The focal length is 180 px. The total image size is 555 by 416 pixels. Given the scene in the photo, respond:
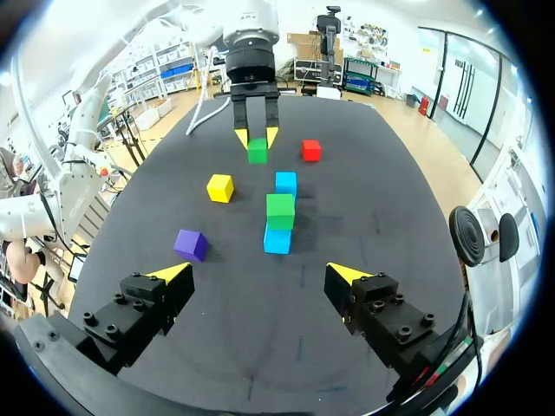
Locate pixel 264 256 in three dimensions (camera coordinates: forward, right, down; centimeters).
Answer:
(22.2, -0.2, 6.8)

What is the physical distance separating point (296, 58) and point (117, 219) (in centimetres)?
388.6

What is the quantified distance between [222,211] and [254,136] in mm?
217

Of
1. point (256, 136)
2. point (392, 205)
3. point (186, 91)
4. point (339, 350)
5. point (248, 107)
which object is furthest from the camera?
point (186, 91)

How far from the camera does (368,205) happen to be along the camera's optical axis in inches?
10.26

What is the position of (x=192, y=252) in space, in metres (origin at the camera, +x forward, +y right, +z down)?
(0.196, -0.085, 0.059)

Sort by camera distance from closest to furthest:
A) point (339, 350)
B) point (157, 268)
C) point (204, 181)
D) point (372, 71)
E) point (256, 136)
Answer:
point (339, 350)
point (157, 268)
point (204, 181)
point (256, 136)
point (372, 71)

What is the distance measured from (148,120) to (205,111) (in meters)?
2.619

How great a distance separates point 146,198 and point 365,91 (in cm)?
418.9

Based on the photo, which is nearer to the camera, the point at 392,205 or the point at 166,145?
the point at 392,205

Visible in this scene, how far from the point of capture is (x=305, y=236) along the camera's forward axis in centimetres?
23.7

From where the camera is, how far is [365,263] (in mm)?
202

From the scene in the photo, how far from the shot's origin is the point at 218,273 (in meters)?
0.209

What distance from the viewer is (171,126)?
2.246 m

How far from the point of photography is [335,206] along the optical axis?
0.869 feet

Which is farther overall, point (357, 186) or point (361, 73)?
point (361, 73)

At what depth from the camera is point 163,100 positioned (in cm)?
267.2

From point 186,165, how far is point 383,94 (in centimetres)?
462.9

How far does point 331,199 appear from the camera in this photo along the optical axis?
274 millimetres

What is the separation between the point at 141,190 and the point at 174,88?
15.651 feet

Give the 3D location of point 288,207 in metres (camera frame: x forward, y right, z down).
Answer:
(0.194, 0.024, 0.006)

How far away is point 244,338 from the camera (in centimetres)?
15.7

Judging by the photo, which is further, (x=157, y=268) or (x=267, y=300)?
(x=157, y=268)
